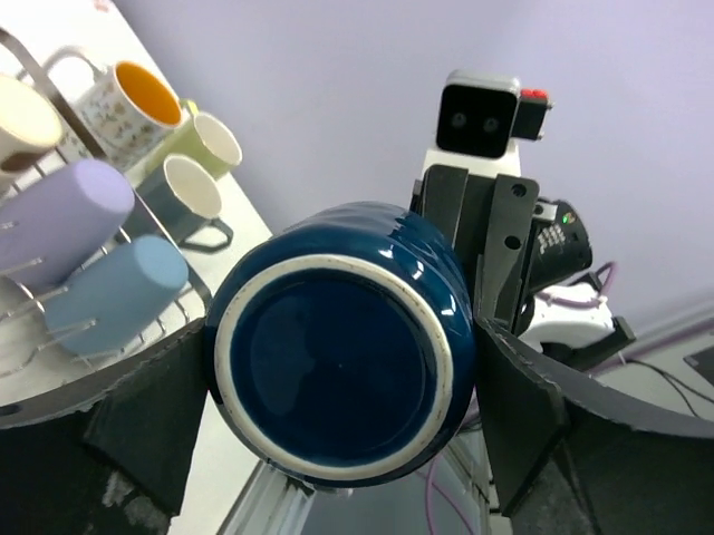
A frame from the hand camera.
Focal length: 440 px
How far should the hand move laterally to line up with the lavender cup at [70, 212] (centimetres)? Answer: left 21.5 cm
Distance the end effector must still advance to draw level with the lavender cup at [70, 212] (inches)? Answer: 6.9 in
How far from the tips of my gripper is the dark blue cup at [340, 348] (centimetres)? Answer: 3.0 cm
